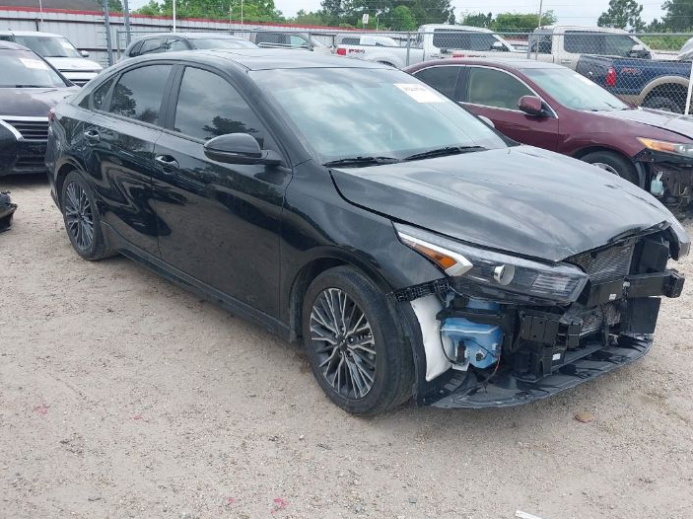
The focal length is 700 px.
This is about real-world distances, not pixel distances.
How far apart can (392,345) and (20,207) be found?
5.90 meters

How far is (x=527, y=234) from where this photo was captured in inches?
126

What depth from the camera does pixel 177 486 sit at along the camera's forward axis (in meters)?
3.13

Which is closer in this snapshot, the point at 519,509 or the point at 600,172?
the point at 519,509

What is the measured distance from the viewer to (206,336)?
15.2 ft

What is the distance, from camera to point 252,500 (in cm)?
304

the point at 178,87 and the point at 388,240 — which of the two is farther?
the point at 178,87

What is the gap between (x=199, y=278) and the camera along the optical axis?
4.54m

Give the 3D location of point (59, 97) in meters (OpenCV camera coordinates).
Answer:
(-3.70, -2.09, 9.11)

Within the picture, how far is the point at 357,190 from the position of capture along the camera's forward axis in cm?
356

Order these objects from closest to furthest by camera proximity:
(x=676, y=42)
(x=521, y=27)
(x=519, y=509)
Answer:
(x=519, y=509)
(x=676, y=42)
(x=521, y=27)

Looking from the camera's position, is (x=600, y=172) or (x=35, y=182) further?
(x=35, y=182)

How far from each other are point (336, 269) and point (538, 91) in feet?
17.7

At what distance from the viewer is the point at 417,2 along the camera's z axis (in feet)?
215

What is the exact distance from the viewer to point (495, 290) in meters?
3.09

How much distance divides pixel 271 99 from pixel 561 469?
253 centimetres

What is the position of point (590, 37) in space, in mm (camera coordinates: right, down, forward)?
(5645, -5132, 15914)

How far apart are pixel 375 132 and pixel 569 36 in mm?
12378

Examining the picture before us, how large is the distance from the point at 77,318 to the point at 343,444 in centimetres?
242

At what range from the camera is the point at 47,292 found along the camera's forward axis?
5359mm

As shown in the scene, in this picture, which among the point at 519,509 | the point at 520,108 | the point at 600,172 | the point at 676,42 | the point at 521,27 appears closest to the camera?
the point at 519,509

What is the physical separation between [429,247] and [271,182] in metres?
1.09

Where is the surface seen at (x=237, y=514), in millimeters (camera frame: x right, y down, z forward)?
(-459, 1071, 2948)
